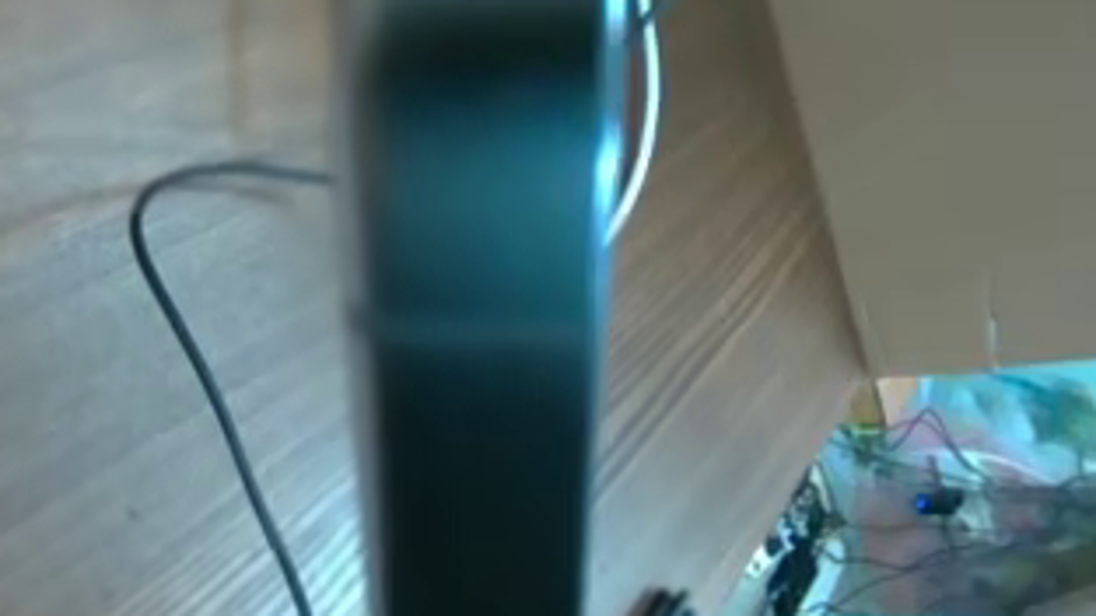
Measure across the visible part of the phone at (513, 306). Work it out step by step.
Actual span ≈ 1.1 cm
Endpoints: (348, 306), (604, 306)
Apparent span = 604 - 348 = 256 px
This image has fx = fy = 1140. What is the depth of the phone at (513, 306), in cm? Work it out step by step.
Depth = focal length × actual span / apparent span = 1140 × 1.1 / 256 = 4.9 cm
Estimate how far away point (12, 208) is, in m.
0.40
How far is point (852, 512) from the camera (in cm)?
273.3
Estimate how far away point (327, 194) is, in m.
0.52
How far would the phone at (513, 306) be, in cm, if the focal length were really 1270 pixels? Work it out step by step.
Depth = focal length × actual span / apparent span = 1270 × 1.1 / 256 = 5.5 cm
